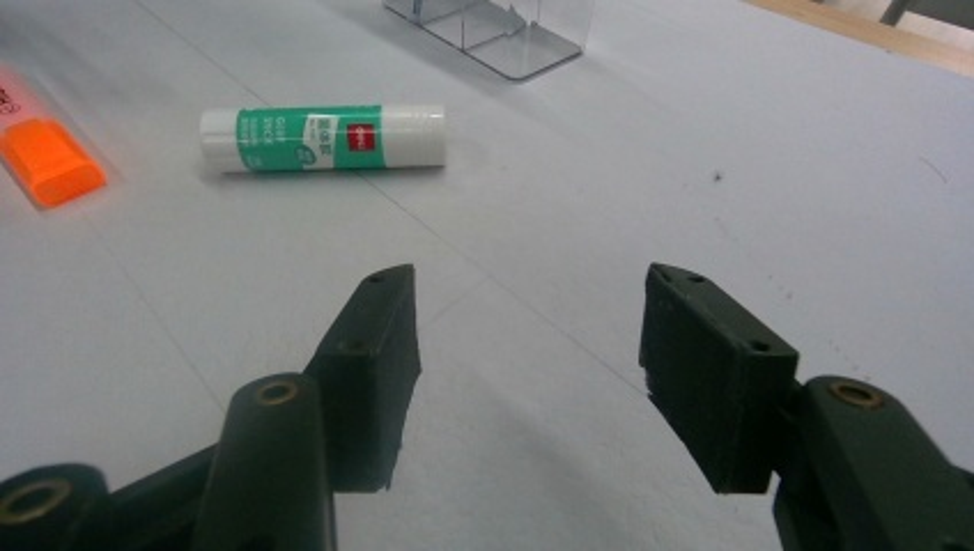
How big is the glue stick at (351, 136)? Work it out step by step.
Physical span ≈ 9.4 cm
Edges: (203, 141), (442, 134)
Apparent span = √((442 − 203)² + (141 − 134)²) = 239 px
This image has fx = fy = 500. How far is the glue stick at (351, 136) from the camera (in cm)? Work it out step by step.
Distance = focal length × physical span ÷ apparent span = 500 × 9.4 ÷ 239 = 19.7 cm
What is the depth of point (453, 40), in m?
0.288
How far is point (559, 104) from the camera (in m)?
0.252
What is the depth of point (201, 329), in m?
0.164
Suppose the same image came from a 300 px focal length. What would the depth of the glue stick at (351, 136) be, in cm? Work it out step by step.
Distance = focal length × physical span ÷ apparent span = 300 × 9.4 ÷ 239 = 11.8 cm
